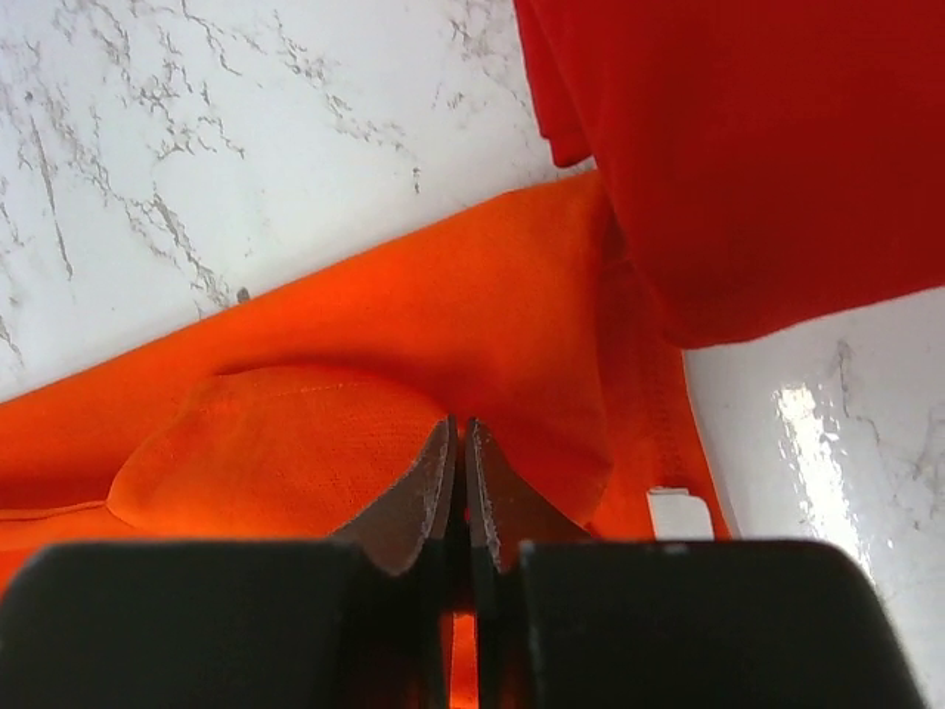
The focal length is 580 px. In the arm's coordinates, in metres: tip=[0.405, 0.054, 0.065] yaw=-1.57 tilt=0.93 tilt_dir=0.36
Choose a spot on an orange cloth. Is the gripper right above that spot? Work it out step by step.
Orange cloth: pixel (267, 420)
Going straight down, the gripper lands at: (509, 420)
Gap right in the picture ≈ -0.092 m
Gap up in the picture ≈ -0.004 m
Picture right, in the arm's axes = (cos(yaw), sin(yaw)) = (cos(-1.57), sin(-1.57)) = (0.001, -1.000)
Picture up, in the arm's axes = (-sin(yaw), cos(yaw)) = (1.000, 0.001)
Move = gap right · picture right + gap up · picture up = -0.092 · (0.001, -1.000) + (-0.004) · (1.000, 0.001) = (-0.004, 0.092) m
Target = tip + move = (0.405, 0.054) + (-0.004, 0.092) = (0.401, 0.146) m
Length of the move = √((-0.004)² + 0.092²) = 0.092 m
Lined up (within 0.02 m)? 0.092 ≥ 0.02, so no
